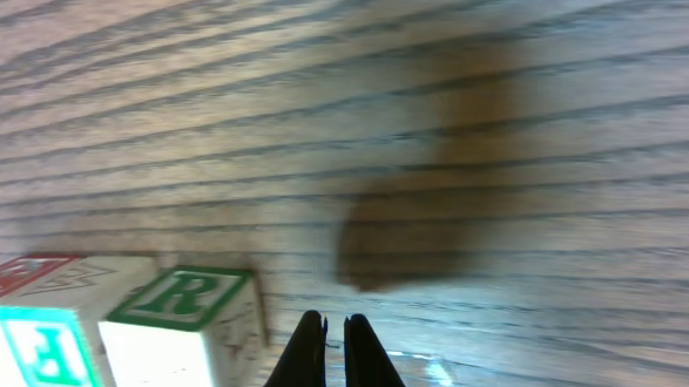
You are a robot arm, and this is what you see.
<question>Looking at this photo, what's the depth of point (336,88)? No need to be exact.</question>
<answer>Looks like 0.09 metres.</answer>
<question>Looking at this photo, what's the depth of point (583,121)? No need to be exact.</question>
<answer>Looks like 0.08 metres.</answer>
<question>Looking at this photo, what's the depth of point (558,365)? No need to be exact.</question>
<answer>Looks like 0.10 metres.</answer>
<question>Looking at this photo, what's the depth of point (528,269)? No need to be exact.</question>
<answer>Looks like 0.09 metres.</answer>
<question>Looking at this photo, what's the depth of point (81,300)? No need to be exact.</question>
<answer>Looks like 0.10 metres.</answer>
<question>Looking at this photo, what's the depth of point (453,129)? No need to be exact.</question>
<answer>Looks like 0.09 metres.</answer>
